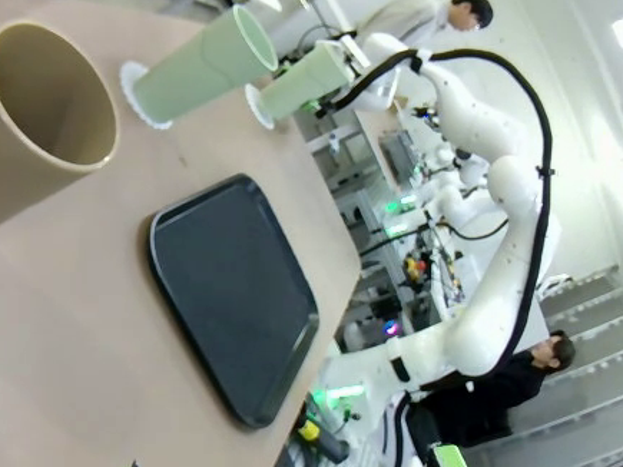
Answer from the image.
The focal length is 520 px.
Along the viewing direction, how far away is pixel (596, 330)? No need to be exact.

430 centimetres

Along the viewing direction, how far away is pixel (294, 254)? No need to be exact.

82 centimetres

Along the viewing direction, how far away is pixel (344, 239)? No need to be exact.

116 centimetres

